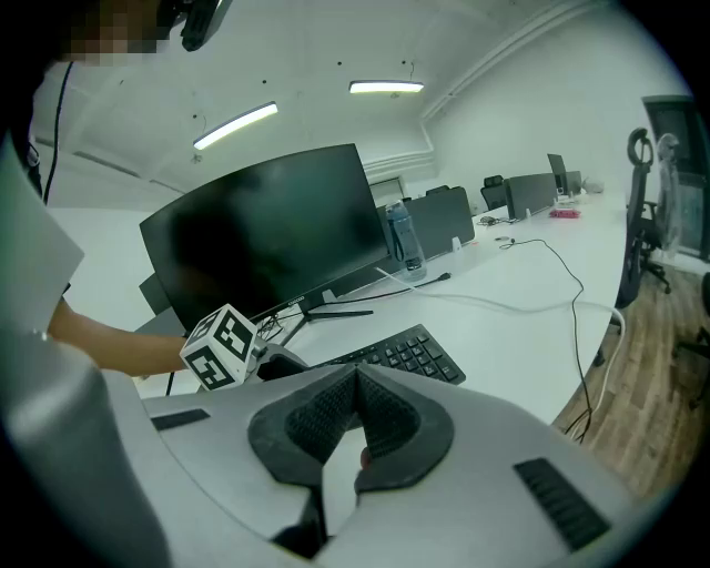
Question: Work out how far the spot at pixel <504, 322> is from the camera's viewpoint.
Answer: 23.4cm

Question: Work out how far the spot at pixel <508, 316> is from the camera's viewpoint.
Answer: 23.8cm

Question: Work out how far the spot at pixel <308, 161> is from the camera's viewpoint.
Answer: 36.3cm

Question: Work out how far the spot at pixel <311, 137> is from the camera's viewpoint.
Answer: 256.3cm

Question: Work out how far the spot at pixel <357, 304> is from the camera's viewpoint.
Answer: 51.6cm

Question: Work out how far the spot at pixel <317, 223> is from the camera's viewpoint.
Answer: 40.7cm

